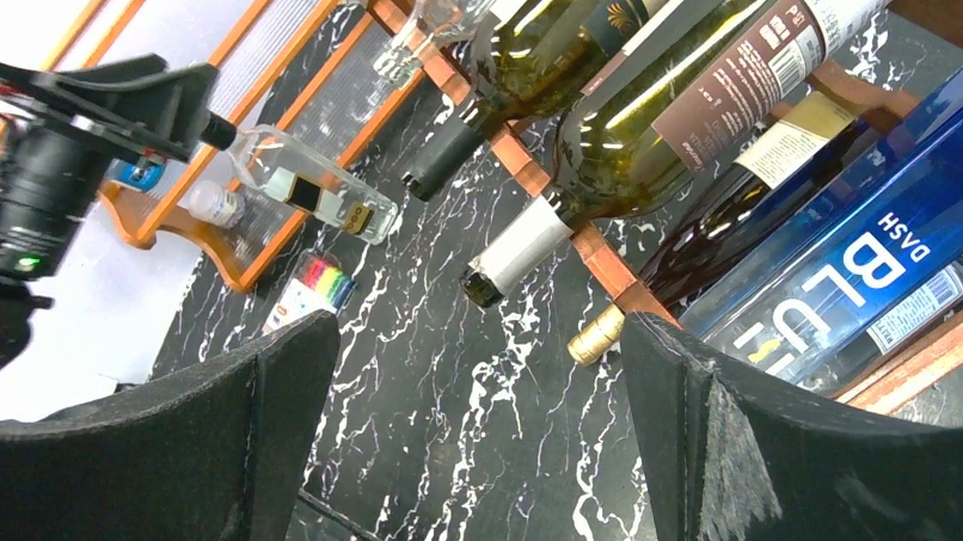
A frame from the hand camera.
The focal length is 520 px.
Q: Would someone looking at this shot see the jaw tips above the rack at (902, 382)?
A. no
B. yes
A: B.
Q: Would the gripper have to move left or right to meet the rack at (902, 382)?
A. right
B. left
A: A.
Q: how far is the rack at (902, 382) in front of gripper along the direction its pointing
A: 0.8cm
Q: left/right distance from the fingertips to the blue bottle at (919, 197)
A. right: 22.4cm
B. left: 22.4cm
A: A.
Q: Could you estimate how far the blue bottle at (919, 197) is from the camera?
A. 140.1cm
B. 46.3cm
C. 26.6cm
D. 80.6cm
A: C.
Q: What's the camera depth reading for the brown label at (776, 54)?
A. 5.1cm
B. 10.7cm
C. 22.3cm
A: C.
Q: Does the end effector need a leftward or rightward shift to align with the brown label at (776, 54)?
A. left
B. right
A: B.
